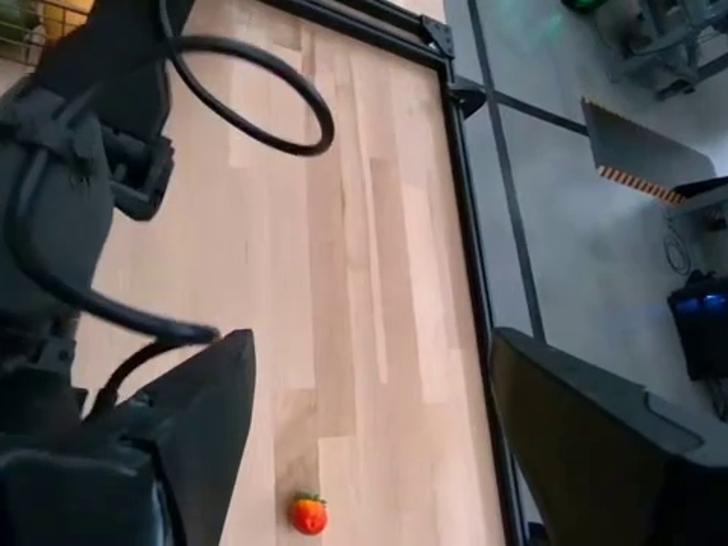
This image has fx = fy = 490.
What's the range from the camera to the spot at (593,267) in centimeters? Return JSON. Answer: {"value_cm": 254.0}
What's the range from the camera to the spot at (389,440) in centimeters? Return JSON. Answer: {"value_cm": 53.8}
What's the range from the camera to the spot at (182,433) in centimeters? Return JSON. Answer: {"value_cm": 6.4}
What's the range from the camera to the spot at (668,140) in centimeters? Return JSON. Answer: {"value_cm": 351.8}
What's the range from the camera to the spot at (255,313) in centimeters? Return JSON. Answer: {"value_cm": 49.2}
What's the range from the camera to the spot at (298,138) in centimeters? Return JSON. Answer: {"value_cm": 58.9}
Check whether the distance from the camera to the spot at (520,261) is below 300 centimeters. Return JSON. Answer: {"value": true}
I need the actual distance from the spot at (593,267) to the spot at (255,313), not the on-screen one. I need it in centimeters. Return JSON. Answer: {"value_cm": 239.6}
